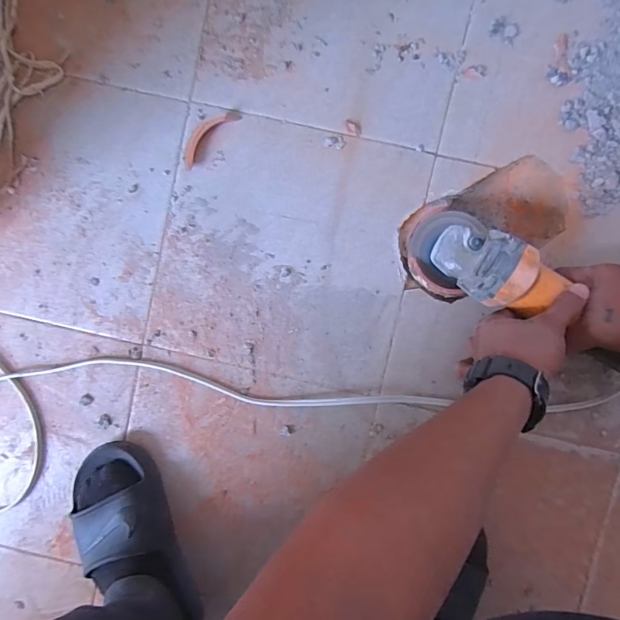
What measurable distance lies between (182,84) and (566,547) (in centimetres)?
73.8

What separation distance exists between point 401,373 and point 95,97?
19.83 inches

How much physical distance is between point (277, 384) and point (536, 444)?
32.2 cm

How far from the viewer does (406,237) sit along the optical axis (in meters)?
0.51

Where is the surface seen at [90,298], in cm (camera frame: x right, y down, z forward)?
(-27.2, -1.5, 51.6)

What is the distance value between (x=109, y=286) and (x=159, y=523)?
297mm

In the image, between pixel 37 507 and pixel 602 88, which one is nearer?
pixel 602 88

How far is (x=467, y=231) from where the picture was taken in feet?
1.44

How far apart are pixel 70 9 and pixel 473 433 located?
640mm

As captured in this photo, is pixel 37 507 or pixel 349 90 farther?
pixel 37 507

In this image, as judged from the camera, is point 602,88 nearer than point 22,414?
Yes

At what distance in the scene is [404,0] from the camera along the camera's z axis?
48.3cm

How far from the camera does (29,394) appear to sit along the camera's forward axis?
52.9 cm

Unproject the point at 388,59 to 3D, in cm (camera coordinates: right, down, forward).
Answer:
(9.2, -29.4, 48.7)

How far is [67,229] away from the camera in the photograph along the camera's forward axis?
515mm

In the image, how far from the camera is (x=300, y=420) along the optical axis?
0.51 meters

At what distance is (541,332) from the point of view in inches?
15.10

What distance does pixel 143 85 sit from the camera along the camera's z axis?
0.51m

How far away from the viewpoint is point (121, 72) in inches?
19.95

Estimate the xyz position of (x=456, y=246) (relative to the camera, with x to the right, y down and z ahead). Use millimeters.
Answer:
(156, -67, 441)

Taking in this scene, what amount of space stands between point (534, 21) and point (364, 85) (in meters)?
0.21
